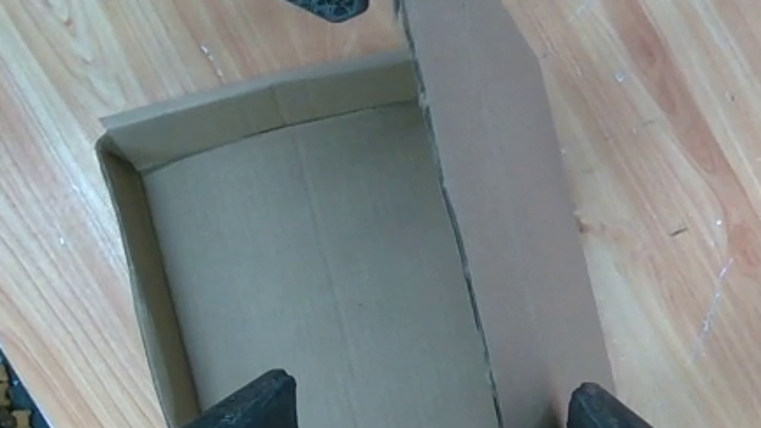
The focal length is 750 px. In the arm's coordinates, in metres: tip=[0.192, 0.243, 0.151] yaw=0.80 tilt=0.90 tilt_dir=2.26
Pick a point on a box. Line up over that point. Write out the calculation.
Box: pixel (341, 199)
Going straight down, the gripper lands at: (400, 354)
Offset right in the picture ≈ -0.022 m
Offset up in the picture ≈ 0.058 m
Picture right, in the arm's axes = (cos(yaw), sin(yaw)) = (cos(0.80), sin(0.80)) = (0.697, 0.717)
Picture up, in the arm's axes = (-sin(yaw), cos(yaw)) = (-0.717, 0.697)
Move = offset right · picture right + offset up · picture up = -0.022 · (0.697, 0.717) + 0.058 · (-0.717, 0.697) = (-0.057, 0.025) m
Target = tip + move = (0.192, 0.243) + (-0.057, 0.025) = (0.135, 0.268) m
Distance to move = √((-0.057)² + 0.025²) = 0.062 m
Lined up before moving (within 0.02 m)? 0.062 ≥ 0.02, so no
